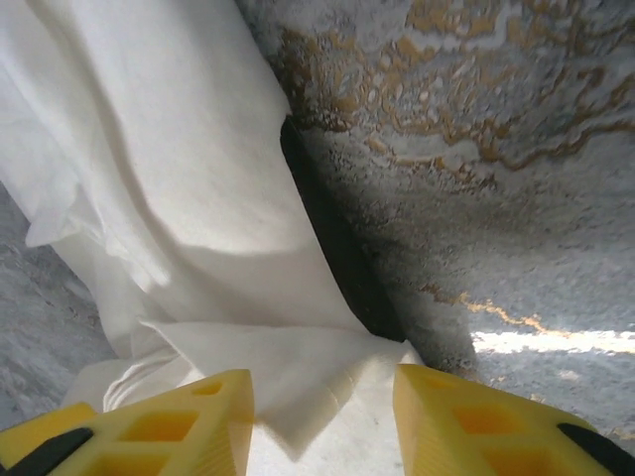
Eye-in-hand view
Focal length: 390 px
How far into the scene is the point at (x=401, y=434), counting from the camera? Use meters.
0.088 m
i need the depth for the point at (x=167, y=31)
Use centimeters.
11.8 cm
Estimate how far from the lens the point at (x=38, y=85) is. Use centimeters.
15.5 cm
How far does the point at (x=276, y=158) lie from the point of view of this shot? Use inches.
4.9 in
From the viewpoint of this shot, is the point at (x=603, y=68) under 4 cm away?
No
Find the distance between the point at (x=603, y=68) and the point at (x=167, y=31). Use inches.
4.5 in
